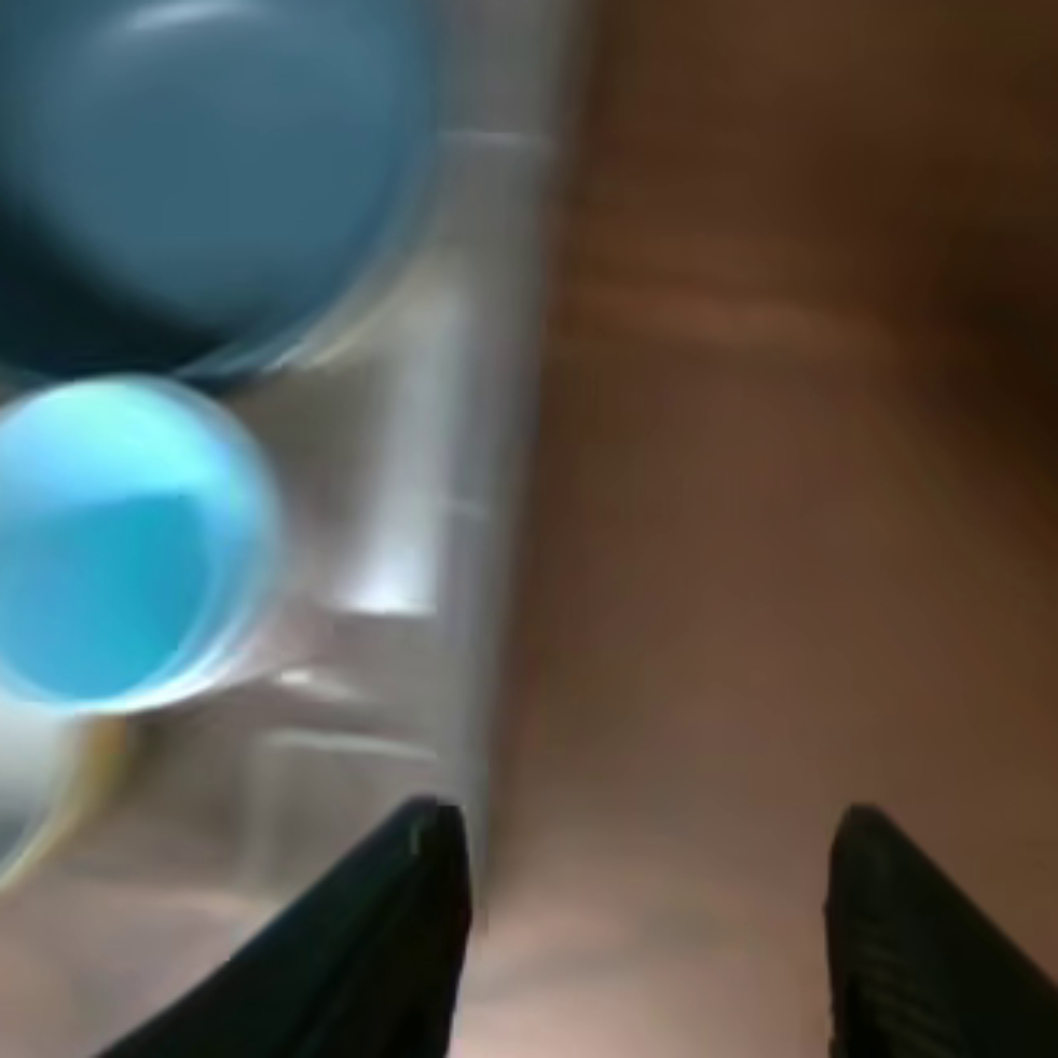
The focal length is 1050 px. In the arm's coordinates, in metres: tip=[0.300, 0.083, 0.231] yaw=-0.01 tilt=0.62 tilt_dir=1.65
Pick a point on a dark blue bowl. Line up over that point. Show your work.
Dark blue bowl: pixel (137, 118)
Spot straight below the gripper: (682, 756)
Offset right in the image ≈ -0.175 m
Offset up in the image ≈ 0.200 m
Image right, in the arm's axes = (cos(yaw), sin(yaw)) = (cos(-0.01), sin(-0.01)) = (1.000, -0.010)
Image up, in the arm's axes = (-sin(yaw), cos(yaw)) = (0.010, 1.000)
Move = offset right × image right + offset up × image up = -0.175 × (1.000, -0.010) + 0.200 × (0.010, 1.000) = (-0.173, 0.202) m
Target = tip + move = (0.300, 0.083) + (-0.173, 0.202) = (0.127, 0.285) m
Length of the move = √((-0.173)² + 0.202²) = 0.266 m
Lined up already (within 0.02 m)? 0.266 ≥ 0.02, so no
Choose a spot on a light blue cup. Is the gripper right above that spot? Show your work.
Light blue cup: pixel (114, 558)
Spot straight below the gripper: (682, 756)
Offset right in the image ≈ -0.137 m
Offset up in the image ≈ 0.050 m
Image right, in the arm's axes = (cos(yaw), sin(yaw)) = (cos(-0.01), sin(-0.01)) = (1.000, -0.010)
Image up, in the arm's axes = (-sin(yaw), cos(yaw)) = (0.010, 1.000)
Move = offset right × image right + offset up × image up = -0.137 × (1.000, -0.010) + 0.050 × (0.010, 1.000) = (-0.137, 0.051) m
Target = tip + move = (0.300, 0.083) + (-0.137, 0.051) = (0.163, 0.134) m
Length of the move = √((-0.137)² + 0.051²) = 0.146 m
Lined up (within 0.02 m)? 0.146 ≥ 0.02, so no
